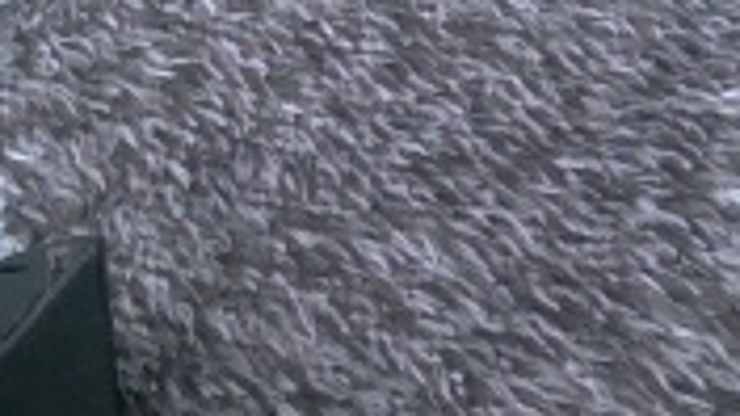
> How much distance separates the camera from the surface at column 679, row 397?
10.7 centimeters
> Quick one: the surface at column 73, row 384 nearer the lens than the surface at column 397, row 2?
yep
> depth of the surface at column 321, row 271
9.8 centimeters
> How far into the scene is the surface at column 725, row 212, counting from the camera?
10.0 centimeters
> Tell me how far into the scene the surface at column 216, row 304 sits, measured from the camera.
9.8 centimeters
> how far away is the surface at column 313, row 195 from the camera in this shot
10.0 centimeters
